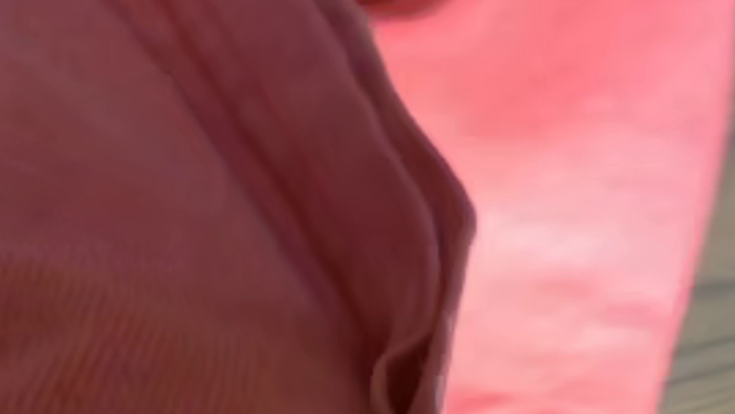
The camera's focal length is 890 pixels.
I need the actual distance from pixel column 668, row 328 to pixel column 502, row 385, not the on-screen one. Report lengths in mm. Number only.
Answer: 53
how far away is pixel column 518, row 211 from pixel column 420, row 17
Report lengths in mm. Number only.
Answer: 63
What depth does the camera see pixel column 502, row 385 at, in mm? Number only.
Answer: 270
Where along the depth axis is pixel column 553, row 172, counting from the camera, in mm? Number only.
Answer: 244
